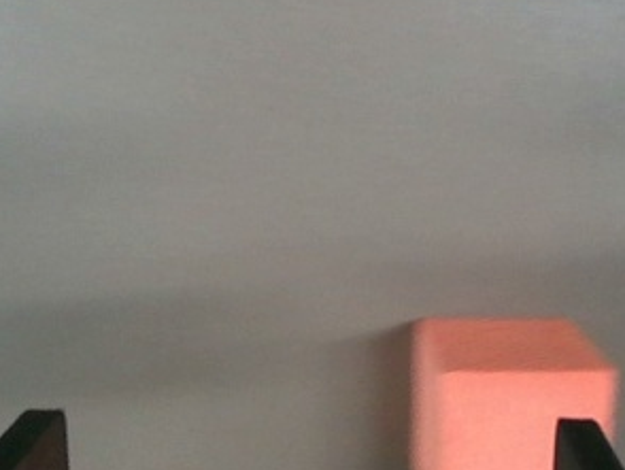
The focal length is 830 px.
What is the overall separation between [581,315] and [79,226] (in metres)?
0.202

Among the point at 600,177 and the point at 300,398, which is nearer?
the point at 600,177

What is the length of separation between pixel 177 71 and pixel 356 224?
0.297 ft

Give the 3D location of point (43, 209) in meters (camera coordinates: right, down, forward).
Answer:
(-0.104, -0.011, 0.327)

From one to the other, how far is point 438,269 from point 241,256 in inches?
3.07

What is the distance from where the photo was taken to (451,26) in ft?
1.010

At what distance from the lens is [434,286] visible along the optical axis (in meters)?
0.329

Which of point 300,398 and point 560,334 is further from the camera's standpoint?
point 300,398

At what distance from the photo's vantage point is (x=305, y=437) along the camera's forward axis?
343 millimetres

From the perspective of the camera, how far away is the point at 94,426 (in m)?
0.345

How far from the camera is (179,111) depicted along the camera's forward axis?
1.041 feet

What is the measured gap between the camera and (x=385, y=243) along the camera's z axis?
326 millimetres

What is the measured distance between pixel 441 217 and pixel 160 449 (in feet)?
0.481

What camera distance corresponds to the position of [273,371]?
338 millimetres

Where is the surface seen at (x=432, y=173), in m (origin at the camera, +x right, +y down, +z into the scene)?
(0.047, -0.024, 0.320)

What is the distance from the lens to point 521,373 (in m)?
0.274

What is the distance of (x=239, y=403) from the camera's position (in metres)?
0.341

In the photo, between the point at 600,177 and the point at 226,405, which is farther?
the point at 226,405

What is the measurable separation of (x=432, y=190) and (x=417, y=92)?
1.52 inches

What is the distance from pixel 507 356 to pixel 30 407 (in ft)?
0.621

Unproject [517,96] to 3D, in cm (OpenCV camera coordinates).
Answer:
(8.0, -5.4, 31.3)
